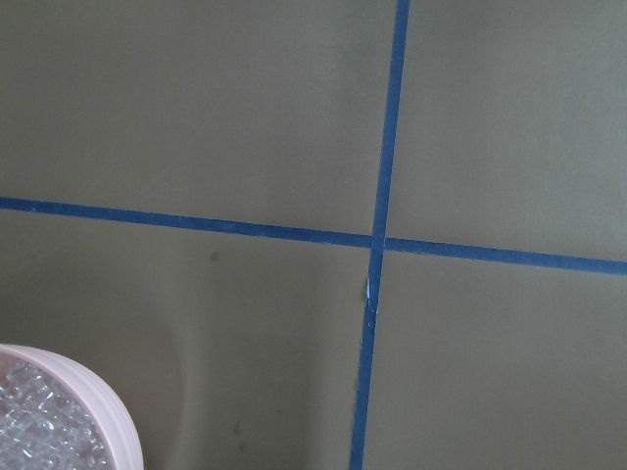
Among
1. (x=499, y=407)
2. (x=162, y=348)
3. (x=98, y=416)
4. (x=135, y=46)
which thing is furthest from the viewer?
(x=135, y=46)

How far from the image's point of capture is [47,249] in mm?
381

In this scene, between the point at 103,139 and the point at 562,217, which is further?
the point at 103,139

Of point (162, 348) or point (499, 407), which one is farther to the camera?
point (162, 348)

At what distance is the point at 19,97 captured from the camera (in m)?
0.395

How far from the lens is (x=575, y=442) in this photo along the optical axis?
338 millimetres

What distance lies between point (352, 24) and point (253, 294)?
0.781 ft

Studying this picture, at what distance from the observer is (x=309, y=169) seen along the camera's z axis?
1.215 feet

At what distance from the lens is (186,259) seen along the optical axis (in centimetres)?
37.1

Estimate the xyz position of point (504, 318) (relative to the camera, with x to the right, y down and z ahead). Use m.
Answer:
(0.146, 0.066, 0.349)

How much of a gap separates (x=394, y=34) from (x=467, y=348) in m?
0.260

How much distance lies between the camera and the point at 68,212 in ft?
1.255

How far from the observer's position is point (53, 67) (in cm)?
39.5

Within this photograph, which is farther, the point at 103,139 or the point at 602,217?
the point at 103,139

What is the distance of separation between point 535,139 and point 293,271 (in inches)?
8.63

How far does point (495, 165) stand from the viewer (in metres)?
0.360

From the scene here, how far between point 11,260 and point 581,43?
0.504 meters

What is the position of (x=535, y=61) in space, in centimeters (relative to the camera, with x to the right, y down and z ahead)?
(17.8, -13.9, 36.5)

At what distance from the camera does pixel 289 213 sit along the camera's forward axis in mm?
368

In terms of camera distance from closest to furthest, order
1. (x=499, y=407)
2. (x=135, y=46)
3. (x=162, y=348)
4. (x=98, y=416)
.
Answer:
(x=98, y=416) → (x=499, y=407) → (x=162, y=348) → (x=135, y=46)

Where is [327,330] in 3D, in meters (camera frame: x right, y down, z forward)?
(0.010, 0.077, 0.358)

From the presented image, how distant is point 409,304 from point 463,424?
0.099 m

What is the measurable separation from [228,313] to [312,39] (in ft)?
0.780
